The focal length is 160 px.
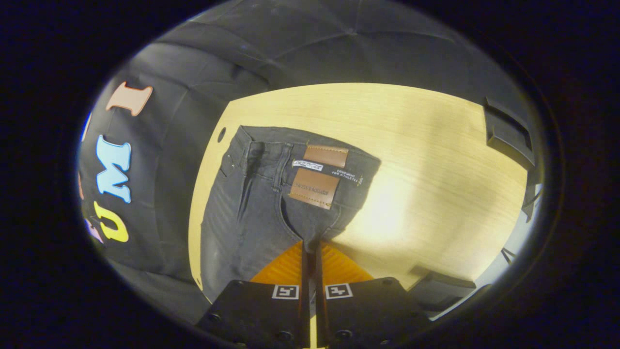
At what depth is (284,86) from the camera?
0.574 metres

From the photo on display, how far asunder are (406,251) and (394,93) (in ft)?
0.656

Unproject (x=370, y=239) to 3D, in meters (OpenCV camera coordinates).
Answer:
(0.062, 0.055, 0.138)

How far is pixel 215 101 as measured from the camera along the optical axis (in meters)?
0.564

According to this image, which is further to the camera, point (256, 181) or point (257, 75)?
point (257, 75)

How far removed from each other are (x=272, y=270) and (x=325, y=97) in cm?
25.0

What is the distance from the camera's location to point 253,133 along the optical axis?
0.273m

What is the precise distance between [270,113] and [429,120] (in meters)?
0.276

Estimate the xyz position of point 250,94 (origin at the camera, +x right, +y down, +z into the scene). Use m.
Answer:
(-0.281, -0.548, 0.641)

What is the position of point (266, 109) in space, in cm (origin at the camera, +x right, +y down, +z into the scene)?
(-8.5, -19.4, 29.4)

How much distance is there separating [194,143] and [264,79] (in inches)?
19.17

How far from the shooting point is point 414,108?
125 millimetres

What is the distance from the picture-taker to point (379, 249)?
0.428 feet

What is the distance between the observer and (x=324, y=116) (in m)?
0.198

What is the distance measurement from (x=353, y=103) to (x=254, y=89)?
27.83 inches

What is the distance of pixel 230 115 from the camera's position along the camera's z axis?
43.2cm

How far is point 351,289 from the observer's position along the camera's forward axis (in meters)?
0.068

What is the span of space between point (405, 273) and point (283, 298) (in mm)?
117

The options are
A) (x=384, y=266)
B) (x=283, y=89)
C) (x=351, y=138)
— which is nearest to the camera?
(x=384, y=266)

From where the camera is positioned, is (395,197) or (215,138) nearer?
(395,197)

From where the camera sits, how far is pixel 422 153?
11.9 cm

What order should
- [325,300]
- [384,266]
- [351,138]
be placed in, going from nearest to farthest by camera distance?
1. [325,300]
2. [384,266]
3. [351,138]

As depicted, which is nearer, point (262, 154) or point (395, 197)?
point (395, 197)
